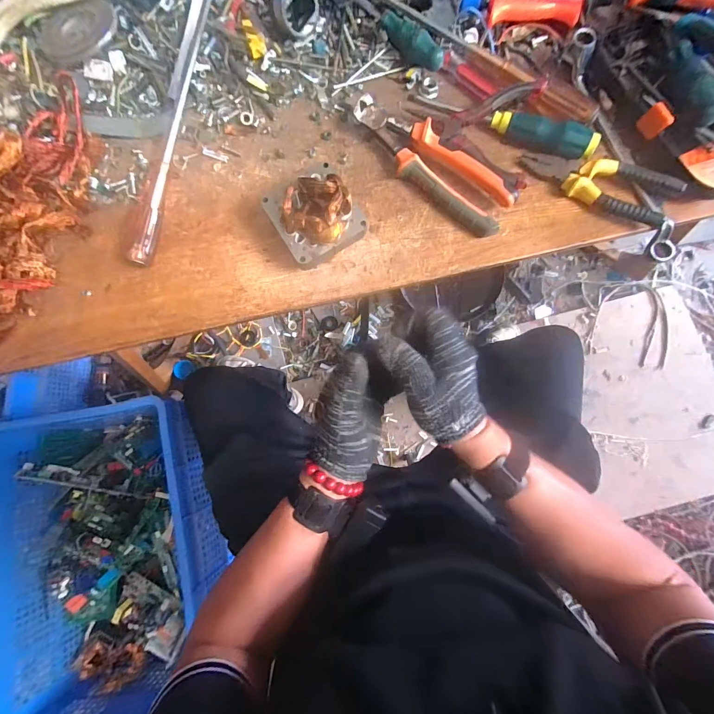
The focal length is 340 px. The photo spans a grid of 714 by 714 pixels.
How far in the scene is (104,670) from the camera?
74.4 centimetres

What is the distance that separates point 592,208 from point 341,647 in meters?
0.47

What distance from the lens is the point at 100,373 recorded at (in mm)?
1019

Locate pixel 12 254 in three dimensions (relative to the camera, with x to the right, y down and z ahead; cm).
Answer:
(-35.1, -10.4, 34.7)

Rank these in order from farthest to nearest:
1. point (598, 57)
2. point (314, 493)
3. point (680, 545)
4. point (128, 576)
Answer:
point (680, 545)
point (128, 576)
point (598, 57)
point (314, 493)

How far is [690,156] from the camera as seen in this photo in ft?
1.15

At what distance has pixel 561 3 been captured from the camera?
0.38 m

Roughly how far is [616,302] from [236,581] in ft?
4.08

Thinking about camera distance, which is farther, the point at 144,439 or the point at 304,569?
the point at 144,439

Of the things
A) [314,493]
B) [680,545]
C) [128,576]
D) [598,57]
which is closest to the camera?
[314,493]

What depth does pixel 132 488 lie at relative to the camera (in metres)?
0.75

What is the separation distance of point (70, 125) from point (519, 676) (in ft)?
2.05

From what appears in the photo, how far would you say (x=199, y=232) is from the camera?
377 mm

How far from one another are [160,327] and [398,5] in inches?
17.75

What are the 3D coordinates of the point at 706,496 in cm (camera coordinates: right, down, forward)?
(103.9, 41.4, 101.4)

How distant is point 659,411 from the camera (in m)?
1.03

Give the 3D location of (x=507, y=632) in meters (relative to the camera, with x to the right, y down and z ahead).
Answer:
(0.111, 0.204, 0.252)

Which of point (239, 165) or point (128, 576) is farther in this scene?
point (128, 576)

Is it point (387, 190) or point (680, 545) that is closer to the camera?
point (387, 190)

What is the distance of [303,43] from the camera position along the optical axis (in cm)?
39.7

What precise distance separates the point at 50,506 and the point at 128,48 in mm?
899

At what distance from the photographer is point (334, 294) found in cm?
36.6

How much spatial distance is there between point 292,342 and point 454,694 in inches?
37.80
